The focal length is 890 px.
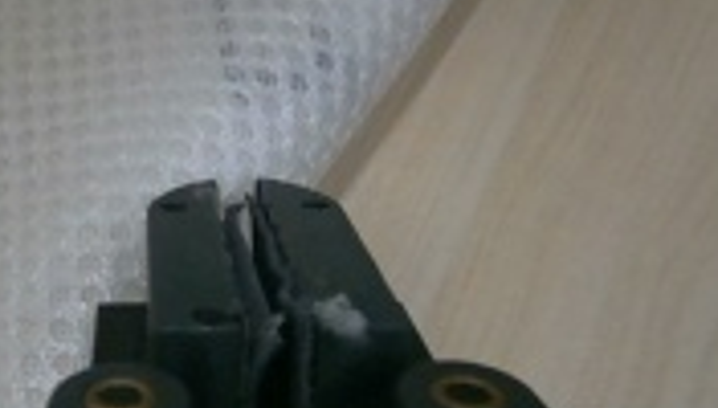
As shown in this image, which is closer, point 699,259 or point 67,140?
point 67,140

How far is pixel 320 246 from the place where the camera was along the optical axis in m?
0.089

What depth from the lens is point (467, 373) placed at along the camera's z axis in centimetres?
7.5

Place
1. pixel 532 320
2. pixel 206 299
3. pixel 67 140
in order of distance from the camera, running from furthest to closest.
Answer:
pixel 532 320, pixel 67 140, pixel 206 299

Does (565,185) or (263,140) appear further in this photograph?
(565,185)

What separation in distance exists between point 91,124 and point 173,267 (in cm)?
3.4

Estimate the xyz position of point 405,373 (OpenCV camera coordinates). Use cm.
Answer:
(0.3, 1.4, 7.5)

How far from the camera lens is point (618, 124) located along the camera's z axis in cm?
14.4

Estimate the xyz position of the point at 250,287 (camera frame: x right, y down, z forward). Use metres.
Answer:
(-0.011, 0.008, 0.090)

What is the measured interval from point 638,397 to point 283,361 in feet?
0.209

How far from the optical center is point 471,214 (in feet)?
0.437

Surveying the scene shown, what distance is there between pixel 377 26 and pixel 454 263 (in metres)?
0.035

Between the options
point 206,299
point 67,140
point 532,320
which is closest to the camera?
point 206,299

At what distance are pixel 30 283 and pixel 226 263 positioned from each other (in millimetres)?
26

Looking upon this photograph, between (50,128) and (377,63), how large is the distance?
1.72 inches

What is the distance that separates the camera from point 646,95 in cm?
14.7

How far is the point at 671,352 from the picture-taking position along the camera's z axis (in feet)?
0.428

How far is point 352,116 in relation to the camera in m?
0.117

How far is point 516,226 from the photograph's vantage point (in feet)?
0.439

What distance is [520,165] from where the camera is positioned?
0.452 feet

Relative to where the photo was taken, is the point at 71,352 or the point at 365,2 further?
the point at 365,2

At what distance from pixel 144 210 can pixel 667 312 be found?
74 mm

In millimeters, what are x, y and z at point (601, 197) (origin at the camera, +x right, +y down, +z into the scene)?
(34, -1, 138)
